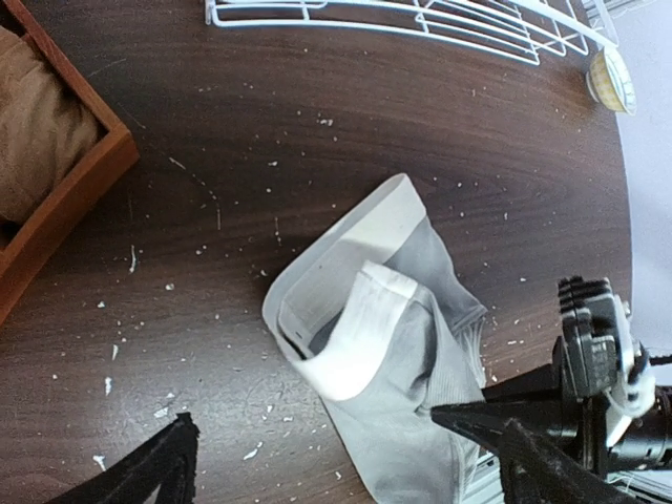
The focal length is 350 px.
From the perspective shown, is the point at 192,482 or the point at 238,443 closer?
the point at 192,482

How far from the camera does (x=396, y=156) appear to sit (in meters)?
0.260

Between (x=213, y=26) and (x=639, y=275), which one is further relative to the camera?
(x=639, y=275)

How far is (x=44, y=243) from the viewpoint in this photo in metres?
0.138

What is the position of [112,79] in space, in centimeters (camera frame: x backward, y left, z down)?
(-17.0, 14.8, -11.6)

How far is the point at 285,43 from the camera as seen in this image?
0.719 feet

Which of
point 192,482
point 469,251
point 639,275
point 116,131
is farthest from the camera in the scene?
point 639,275

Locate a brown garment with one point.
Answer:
(37, 126)

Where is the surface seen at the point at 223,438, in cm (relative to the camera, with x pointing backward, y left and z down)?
(-20.4, 8.1, 11.7)

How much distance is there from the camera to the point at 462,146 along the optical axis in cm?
29.1

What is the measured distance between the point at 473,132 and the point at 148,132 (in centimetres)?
26.7

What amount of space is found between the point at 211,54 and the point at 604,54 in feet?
1.731

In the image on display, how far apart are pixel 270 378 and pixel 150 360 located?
0.256 feet

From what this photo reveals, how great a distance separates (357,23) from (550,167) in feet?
0.888

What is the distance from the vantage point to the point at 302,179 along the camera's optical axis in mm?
228

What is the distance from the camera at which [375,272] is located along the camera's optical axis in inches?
8.14

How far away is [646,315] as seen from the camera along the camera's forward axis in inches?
20.56

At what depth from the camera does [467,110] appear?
0.970 ft
